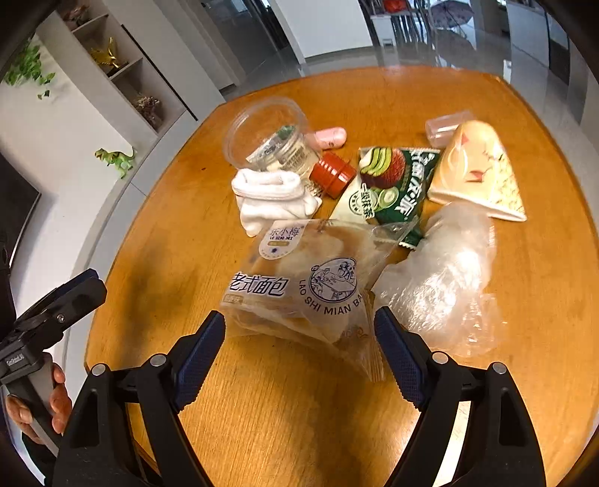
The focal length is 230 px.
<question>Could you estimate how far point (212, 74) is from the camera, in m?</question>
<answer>1.943 metres</answer>
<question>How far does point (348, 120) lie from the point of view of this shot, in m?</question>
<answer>0.274 metres</answer>
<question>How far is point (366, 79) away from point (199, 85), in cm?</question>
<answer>144.9 centimetres</answer>
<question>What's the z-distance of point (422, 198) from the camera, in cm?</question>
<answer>15.7 centimetres</answer>
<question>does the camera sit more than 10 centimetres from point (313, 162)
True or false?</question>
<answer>true</answer>
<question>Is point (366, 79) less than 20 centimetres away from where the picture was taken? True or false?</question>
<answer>false</answer>
